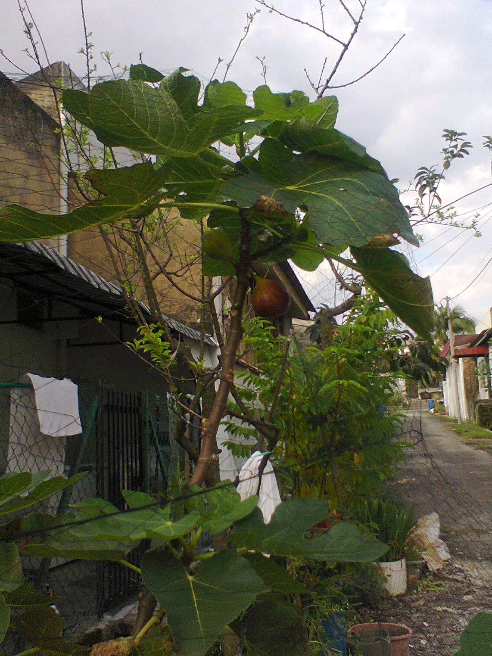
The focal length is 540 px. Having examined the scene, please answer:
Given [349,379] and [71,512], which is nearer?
[71,512]

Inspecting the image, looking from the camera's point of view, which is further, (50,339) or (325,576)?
(50,339)

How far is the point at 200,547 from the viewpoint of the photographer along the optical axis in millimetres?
4082

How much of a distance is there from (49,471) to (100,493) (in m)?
3.42

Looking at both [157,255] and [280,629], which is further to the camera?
[157,255]

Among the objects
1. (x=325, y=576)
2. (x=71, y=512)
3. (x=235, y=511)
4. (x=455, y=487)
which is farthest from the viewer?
(x=325, y=576)

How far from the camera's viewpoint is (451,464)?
36.8ft

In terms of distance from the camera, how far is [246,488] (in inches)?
122

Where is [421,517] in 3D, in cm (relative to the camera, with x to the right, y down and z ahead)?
(205, 221, 626)

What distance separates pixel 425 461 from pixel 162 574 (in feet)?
10.1

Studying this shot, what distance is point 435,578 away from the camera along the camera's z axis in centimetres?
520

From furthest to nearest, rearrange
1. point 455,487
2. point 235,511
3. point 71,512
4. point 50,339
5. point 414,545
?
1. point 50,339
2. point 414,545
3. point 455,487
4. point 71,512
5. point 235,511

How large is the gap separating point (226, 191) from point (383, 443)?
2486mm

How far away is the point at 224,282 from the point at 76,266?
2.97 m

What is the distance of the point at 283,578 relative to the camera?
1.00 meters

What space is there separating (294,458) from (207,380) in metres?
2.47

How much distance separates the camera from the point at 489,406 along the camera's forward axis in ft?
62.1

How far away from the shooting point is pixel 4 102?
18.8ft

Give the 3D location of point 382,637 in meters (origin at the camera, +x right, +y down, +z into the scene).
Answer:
(0.86, 1.96, 3.39)

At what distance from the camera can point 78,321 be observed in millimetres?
6893

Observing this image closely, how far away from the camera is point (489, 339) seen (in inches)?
687

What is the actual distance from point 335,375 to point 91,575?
8.00ft

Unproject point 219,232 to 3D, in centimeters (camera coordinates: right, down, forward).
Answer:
(-5, -19, 108)
